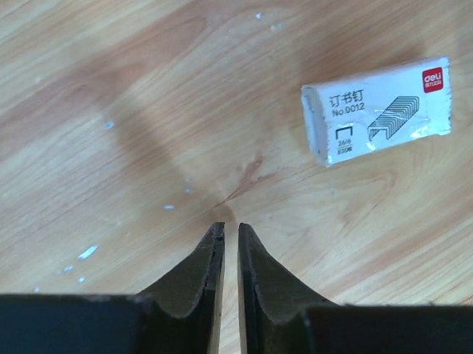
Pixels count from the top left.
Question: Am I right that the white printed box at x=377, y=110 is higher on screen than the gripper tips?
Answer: Yes.

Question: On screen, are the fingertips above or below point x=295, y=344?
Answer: Above.

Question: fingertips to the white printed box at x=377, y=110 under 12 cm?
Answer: Yes.

